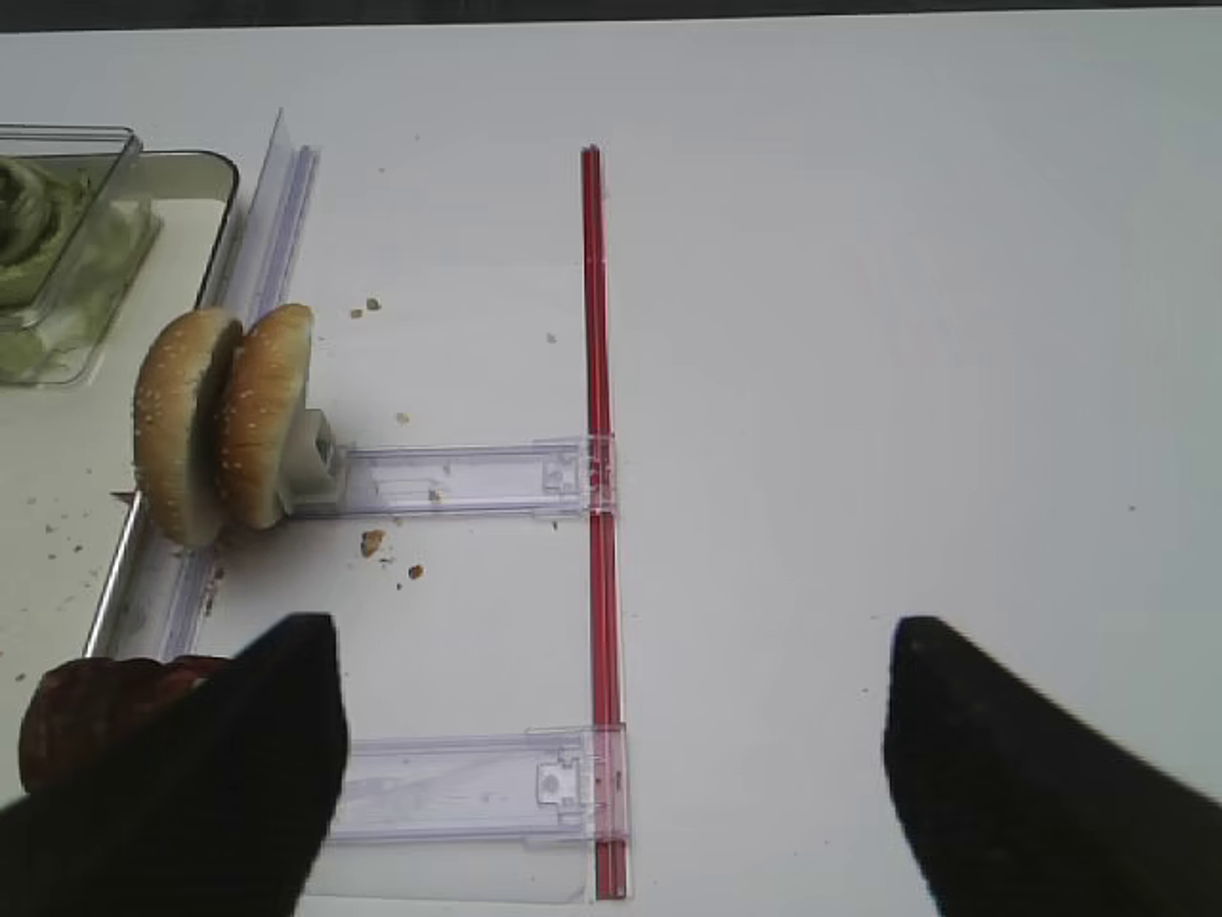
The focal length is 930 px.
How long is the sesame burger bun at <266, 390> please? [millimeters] Around 83mm long.
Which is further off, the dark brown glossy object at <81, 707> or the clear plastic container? The clear plastic container is the more distant one.
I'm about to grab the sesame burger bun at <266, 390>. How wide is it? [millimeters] Around 25mm across.
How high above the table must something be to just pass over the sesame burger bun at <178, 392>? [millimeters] It reaches 93mm.
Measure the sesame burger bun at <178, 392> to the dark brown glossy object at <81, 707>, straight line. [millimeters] Roughly 104mm.
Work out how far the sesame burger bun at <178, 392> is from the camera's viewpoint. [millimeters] Close to 321mm.
